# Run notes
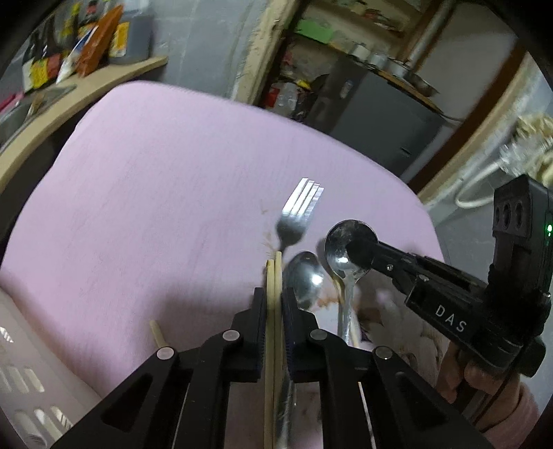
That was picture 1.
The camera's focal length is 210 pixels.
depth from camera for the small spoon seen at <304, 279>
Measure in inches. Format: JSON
{"value_in": 5.8}
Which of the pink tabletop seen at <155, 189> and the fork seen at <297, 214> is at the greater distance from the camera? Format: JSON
{"value": "fork"}
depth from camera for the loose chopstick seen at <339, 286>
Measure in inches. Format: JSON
{"value_in": 6.5}
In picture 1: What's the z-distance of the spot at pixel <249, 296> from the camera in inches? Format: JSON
{"value_in": 5.4}
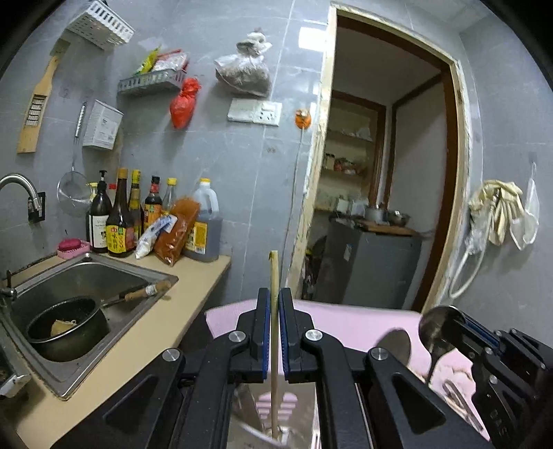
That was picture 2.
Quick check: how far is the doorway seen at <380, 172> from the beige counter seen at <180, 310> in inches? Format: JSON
{"value_in": 78.8}
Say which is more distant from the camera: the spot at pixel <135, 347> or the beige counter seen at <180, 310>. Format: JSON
{"value": "beige counter seen at <180, 310>"}
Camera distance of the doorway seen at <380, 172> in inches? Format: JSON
{"value_in": 69.6}
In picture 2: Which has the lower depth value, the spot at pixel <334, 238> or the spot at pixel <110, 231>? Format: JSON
{"value": "spot at pixel <110, 231>"}
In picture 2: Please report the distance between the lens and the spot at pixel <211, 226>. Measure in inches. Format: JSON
{"value_in": 24.2}
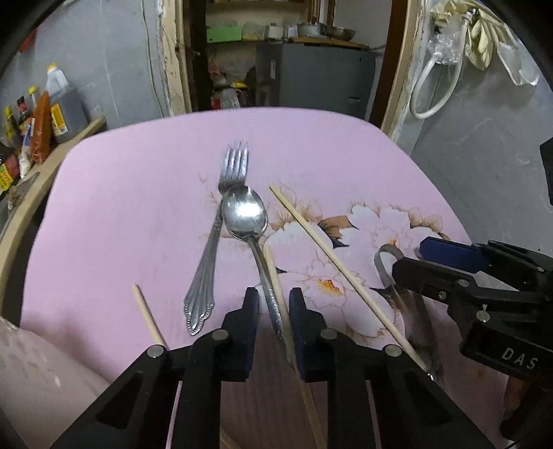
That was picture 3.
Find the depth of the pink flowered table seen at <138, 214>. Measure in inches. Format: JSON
{"value_in": 6.2}
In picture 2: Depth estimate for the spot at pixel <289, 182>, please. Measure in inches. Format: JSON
{"value_in": 26.5}
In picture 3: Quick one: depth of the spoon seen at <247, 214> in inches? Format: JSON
{"value_in": 6.0}
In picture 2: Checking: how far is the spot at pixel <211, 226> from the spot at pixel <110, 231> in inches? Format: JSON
{"value_in": 12.6}
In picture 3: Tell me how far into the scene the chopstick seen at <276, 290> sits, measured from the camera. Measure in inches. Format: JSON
{"value_in": 5.1}
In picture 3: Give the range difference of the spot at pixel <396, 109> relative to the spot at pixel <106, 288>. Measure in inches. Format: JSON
{"value_in": 16.8}
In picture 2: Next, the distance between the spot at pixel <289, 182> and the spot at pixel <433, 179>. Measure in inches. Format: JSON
{"value_in": 41.7}
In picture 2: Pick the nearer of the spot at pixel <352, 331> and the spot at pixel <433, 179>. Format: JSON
{"value": "spot at pixel <352, 331>"}
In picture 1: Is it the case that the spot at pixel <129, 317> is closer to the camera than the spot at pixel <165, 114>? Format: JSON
{"value": true}
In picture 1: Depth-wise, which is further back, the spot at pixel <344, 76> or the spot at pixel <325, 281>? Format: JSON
{"value": "spot at pixel <344, 76>"}
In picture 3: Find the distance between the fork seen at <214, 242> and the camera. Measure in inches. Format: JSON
{"value_in": 6.0}
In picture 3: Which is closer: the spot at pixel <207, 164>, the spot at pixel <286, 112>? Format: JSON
{"value": "spot at pixel <207, 164>"}
